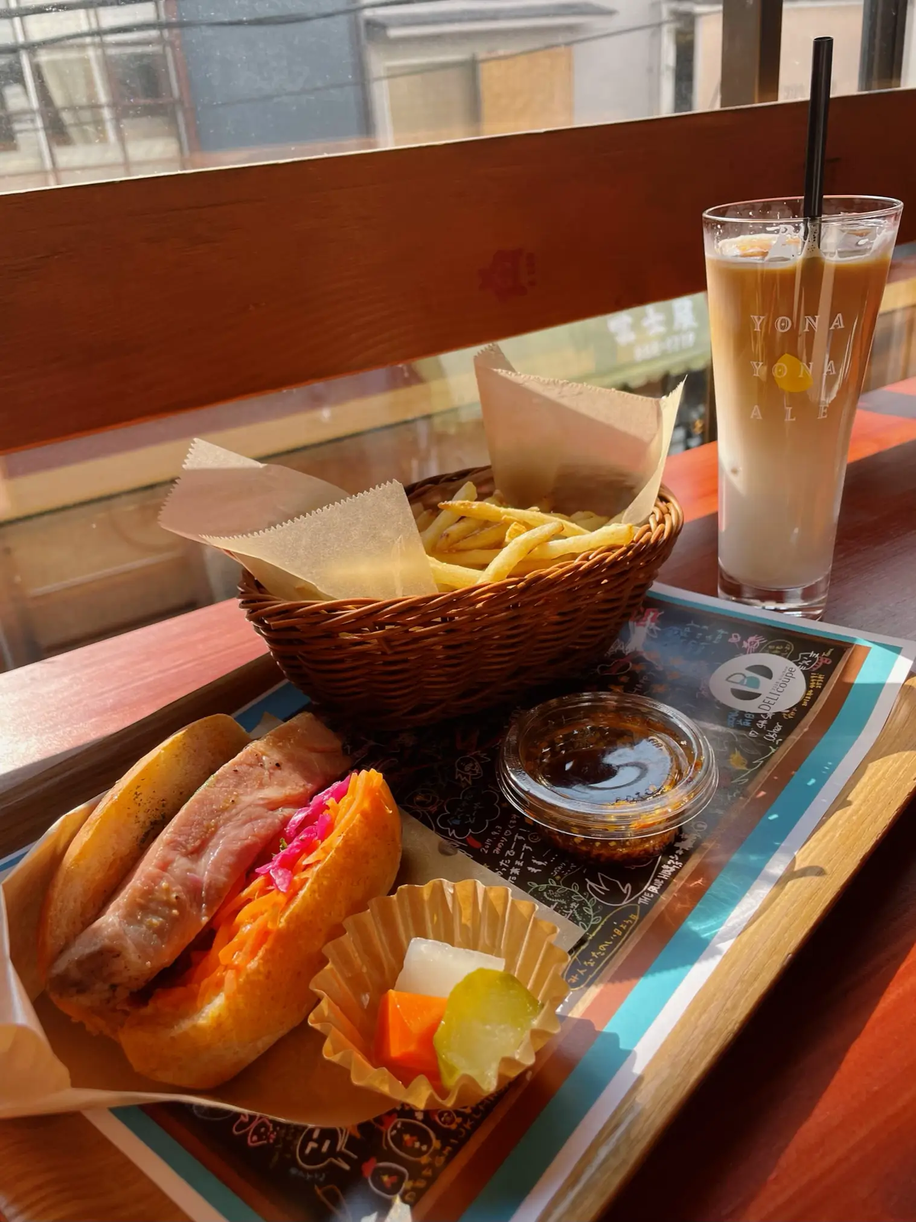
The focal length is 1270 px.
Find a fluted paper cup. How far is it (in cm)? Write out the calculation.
Pixel: (385, 962)
Endpoints: (311, 1025), (556, 928)
Apparent span = √((556 − 311)² + (1025 − 928)²) = 264 px
Real span ≈ 8.3 cm
Depth = focal length × real span / apparent span = 1270 × 8.3 / 264 = 39.9 cm
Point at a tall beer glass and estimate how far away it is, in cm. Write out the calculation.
Pixel: (788, 383)
Endpoints: (773, 610), (799, 199)
Apparent span = √((799 − 773)² + (610 − 199)²) = 412 px
Real span ≈ 18.0 cm
Depth = focal length × real span / apparent span = 1270 × 18.0 / 412 = 55.5 cm
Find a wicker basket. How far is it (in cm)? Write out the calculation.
Pixel: (459, 628)
Endpoints: (284, 672), (654, 577)
Apparent span = √((654 − 284)² + (672 − 577)²) = 382 px
Real span ≈ 15.1 cm
Depth = focal length × real span / apparent span = 1270 × 15.1 / 382 = 50.2 cm
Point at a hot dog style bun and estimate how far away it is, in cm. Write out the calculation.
Pixel: (226, 908)
Endpoints: (105, 1033), (361, 772)
Apparent span = √((361 − 105)² + (1033 − 772)²) = 366 px
Real span ≈ 11.9 cm
Depth = focal length × real span / apparent span = 1270 × 11.9 / 366 = 41.3 cm
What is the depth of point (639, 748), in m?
0.49
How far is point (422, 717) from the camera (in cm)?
51.3
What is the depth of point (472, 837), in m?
0.47
